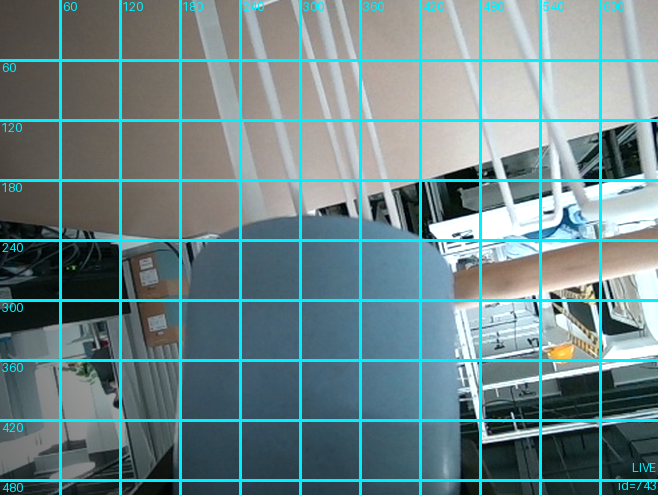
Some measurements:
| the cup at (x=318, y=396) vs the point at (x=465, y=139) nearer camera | cup at (x=318, y=396) |
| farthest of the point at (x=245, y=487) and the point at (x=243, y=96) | point at (x=243, y=96) |
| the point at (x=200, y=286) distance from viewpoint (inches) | 4.5 |
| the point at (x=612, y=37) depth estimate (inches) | 17.0 |
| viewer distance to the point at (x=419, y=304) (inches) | 4.3 |
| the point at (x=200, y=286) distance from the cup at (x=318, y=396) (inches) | 1.5 |
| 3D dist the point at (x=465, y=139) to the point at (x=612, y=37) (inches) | 9.6 |
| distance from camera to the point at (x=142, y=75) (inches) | 13.5 |
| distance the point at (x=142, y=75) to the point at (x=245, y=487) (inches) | 12.2 |
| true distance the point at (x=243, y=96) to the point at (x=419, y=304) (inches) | 13.1 |
